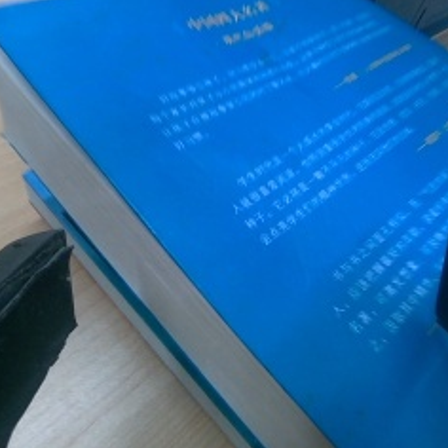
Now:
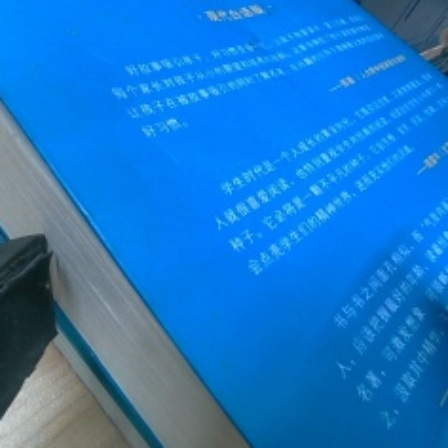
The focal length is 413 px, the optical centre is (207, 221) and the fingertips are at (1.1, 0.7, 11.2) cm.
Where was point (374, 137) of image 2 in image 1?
[375, 124]
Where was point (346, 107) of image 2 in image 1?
[349, 101]
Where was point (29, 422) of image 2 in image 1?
[111, 378]
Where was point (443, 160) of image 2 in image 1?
[444, 136]
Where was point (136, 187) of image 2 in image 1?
[171, 184]
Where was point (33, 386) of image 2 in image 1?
[110, 352]
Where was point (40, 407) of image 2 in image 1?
[119, 367]
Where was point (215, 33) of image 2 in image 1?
[230, 55]
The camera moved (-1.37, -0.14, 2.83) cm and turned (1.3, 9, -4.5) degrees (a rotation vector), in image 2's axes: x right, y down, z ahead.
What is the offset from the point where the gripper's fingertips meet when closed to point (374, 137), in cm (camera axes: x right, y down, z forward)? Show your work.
Match in image 1: (375, 124)
Lens distortion: small
Corrected for the turn = (375, 124) rotated by (-1.3, -9, 4.5) degrees = (309, 149)
Parallax in x = 309 - 374 = -65 px
Pixels from centre = 309 - 207 = 102 px
Depth = (focal length * move right - pixels from centre * move ahead) / parallax = (413 * (-1.37) - 102 * 2.83) / (-65) = (-565.81 - 288.66) / (-65) = -854.47 / (-65) = 13.1 cm
Right of the camera = (x - centre x) * depth / focal length = (374 - 207) * 13.1 / 413 = 5.3 cm
Down from the camera = (y - centre y) * depth / focal length = (137 - 221) * 13.1 / 413 = -2.7 cm
From the fingertips = (right, down, depth) - fingertips = (5.3, -2.7, 13.1) - (1.1, 0.7, 11.2) = (4.2, -3.4, 1.9) cm
Between the fingers? no
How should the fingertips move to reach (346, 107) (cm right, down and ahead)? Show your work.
Match in image 1: (349, 101)
Lens distortion: small
Corrected for the turn = (349, 101) rotated by (-1.3, -9, 4.5) degrees = (287, 124)
Parallax in x = 287 - 346 = -59 px
Pixels from centre = 287 - 207 = 80 px
Depth = (focal length * move right - pixels from centre * move ahead) / parallax = (413 * (-1.37) - 80 * 2.83) / (-59) = (-565.81 - 226.4) / (-59) = -792.21 / (-59) = 13.4 cm
Right of the camera = (x - centre x) * depth / focal length = (346 - 207) * 13.4 / 413 = 4.5 cm
Down from the camera = (y - centre y) * depth / focal length = (107 - 221) * 13.4 / 413 = -3.7 cm
From the fingertips = (right, down, depth) - fingertips = (4.5, -3.7, 13.4) - (1.1, 0.7, 11.2) = (3.4, -4.4, 2.2) cm
Between the fingers? no
